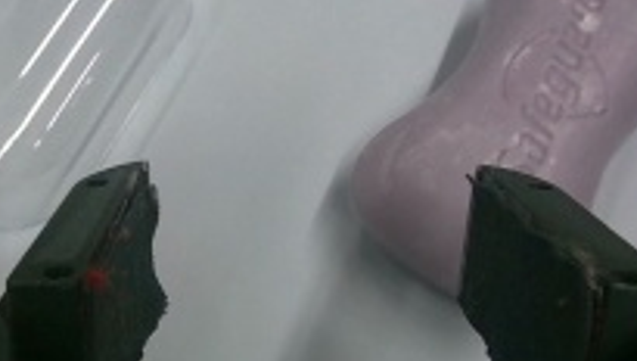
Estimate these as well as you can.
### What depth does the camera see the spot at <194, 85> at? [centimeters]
~18.5 cm

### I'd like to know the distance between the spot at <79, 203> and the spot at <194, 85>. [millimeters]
~100 mm

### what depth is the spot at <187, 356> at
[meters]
~0.153 m

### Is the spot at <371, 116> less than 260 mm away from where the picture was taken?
yes

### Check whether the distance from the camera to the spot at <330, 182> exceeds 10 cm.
yes

